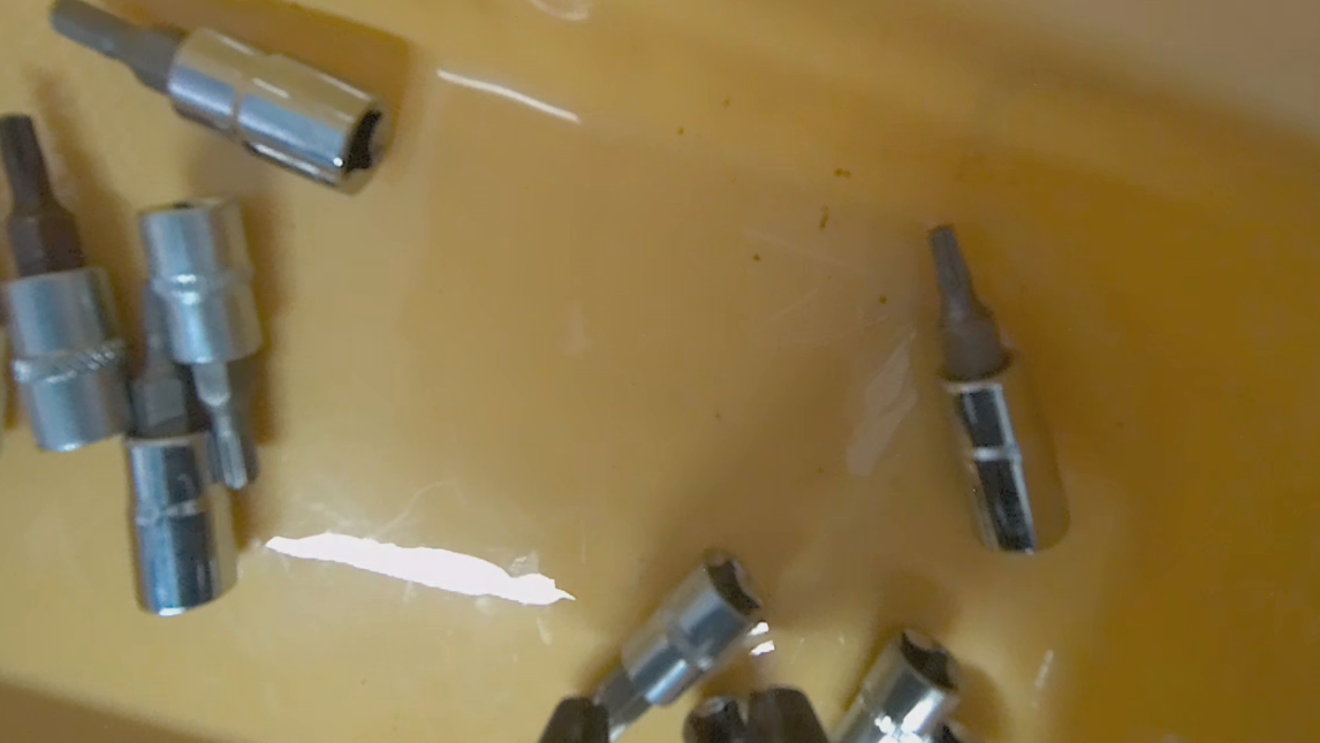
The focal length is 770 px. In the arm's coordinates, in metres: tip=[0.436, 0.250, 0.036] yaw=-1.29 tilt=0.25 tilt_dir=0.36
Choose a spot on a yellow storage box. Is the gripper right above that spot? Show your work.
Yellow storage box: pixel (783, 38)
Where the gripper would land: (635, 636)
Gap right in the image ≈ 0.017 m
Gap up in the image ≈ 0.075 m
Image right, in the arm's axes = (cos(yaw), sin(yaw)) = (cos(-1.29), sin(-1.29)) = (0.277, -0.961)
Image up, in the arm's axes = (-sin(yaw), cos(yaw)) = (0.961, 0.277)
Move = gap right * image right + gap up * image up = 0.017 * (0.277, -0.961) + 0.075 * (0.961, 0.277) = (0.077, 0.004) m
New position = tip + move = (0.436, 0.250) + (0.077, 0.004) = (0.513, 0.254) m
Length of the move = sqrt(0.077^2 + 0.004^2) = 0.077 m
Lined up (within 0.02 m)? 0.077 >= 0.02, so no
